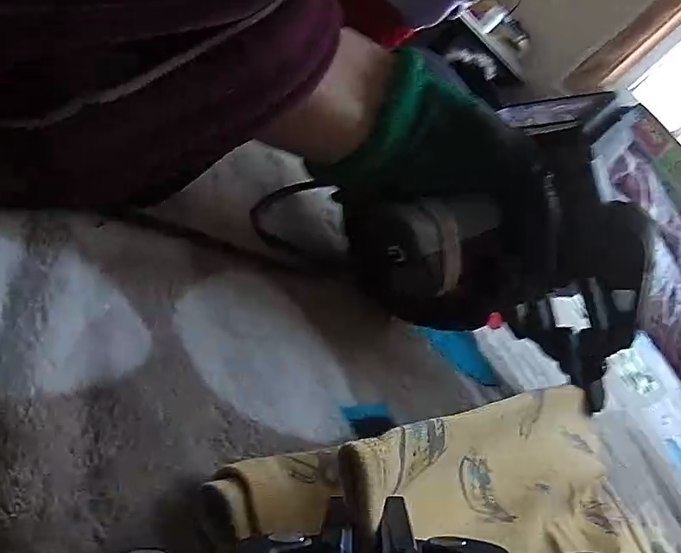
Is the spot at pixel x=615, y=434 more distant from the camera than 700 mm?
No
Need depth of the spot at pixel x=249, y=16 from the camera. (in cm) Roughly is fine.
19 cm
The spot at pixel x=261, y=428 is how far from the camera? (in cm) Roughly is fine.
19 cm
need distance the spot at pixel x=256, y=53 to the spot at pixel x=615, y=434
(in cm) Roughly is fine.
45 cm
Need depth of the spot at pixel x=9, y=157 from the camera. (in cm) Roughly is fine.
18 cm
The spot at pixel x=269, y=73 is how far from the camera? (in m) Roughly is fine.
0.20 m
